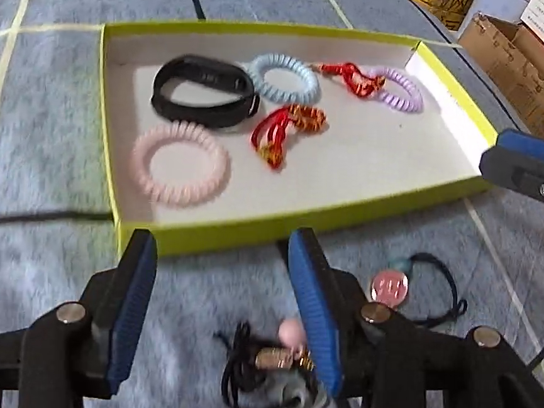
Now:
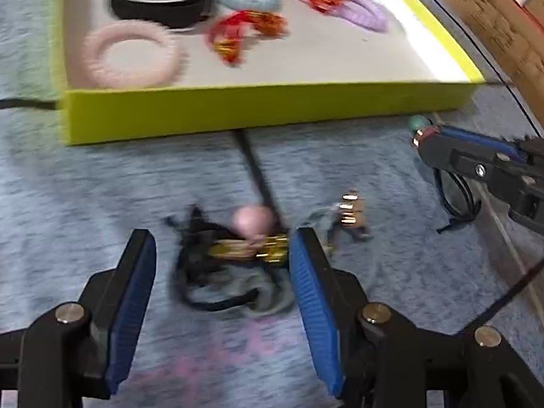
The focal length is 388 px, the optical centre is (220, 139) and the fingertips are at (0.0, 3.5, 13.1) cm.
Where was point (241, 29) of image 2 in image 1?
[283, 129]
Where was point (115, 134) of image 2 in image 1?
[166, 250]
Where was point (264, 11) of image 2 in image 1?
[304, 105]
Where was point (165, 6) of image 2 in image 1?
[208, 110]
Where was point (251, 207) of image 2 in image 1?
[293, 317]
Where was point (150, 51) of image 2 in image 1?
[196, 158]
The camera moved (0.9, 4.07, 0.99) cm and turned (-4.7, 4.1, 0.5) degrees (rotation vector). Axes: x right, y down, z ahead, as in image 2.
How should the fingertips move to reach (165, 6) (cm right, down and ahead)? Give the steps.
Match in image 1: (208, 110)
Lens distortion: too large to triangulate
Depth by eye ≈ 20.9 cm
Right of the camera ≈ -3.2 cm
Down from the camera ≈ -7.5 cm
Offset = (right, down, depth) − fingertips = (-3.2, -7.5, 20.9) − (0.0, 3.5, 13.1) = (-3.2, -11.0, 7.8) cm
Between the fingers? no
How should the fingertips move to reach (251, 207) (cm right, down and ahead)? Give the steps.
Match in image 1: (293, 317)
Lens distortion: too large to triangulate
Depth by eye ≈ 15.7 cm
Right of the camera = (x − centre x) × depth / focal length = (251 − 220) × 15.7 / 388 = 1.3 cm
Down from the camera = (y − centre y) × depth / focal length = (207 − 139) × 15.7 / 388 = 2.8 cm
Offset = (right, down, depth) − fingertips = (1.3, 2.8, 15.7) − (0.0, 3.5, 13.1) = (1.3, -0.7, 2.6) cm
Between the fingers? no
